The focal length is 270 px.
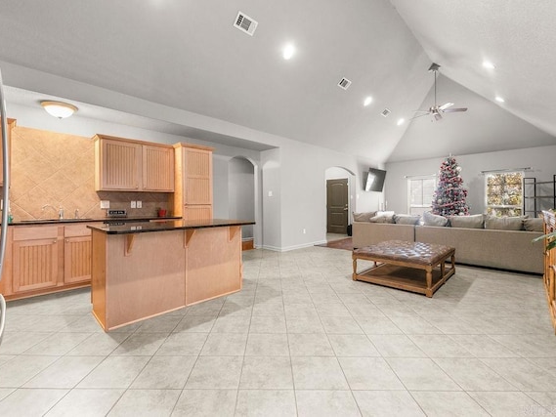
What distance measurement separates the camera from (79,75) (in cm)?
330

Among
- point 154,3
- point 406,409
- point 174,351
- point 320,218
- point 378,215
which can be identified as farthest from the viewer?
point 320,218

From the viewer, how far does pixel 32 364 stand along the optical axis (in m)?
1.87

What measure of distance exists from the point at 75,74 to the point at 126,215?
220 cm

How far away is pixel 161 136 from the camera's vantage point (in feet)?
16.2

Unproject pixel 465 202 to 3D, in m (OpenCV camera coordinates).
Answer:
(6.19, -0.20, 9.12)

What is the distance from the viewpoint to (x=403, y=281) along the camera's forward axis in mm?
3755

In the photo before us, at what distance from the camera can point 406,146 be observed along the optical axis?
982 centimetres

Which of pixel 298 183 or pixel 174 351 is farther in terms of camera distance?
pixel 298 183

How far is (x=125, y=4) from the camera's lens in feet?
9.13

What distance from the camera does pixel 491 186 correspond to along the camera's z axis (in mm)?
9024

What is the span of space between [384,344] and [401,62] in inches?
232

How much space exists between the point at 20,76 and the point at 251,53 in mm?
2880

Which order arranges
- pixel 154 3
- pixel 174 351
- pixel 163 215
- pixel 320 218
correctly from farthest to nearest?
pixel 320 218, pixel 163 215, pixel 154 3, pixel 174 351

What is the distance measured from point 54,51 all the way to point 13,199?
2081 millimetres

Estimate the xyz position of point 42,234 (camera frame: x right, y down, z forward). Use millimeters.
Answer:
(-2965, 331, 3218)

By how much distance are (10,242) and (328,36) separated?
521 cm

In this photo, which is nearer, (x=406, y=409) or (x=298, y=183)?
(x=406, y=409)

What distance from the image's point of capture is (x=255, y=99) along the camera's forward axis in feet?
15.8

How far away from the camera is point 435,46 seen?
506 centimetres

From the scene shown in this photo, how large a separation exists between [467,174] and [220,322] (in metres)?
9.95

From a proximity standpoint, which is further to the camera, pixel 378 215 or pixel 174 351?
pixel 378 215

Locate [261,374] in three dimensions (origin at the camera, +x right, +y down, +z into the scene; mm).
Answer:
(-118, 1128, 1807)
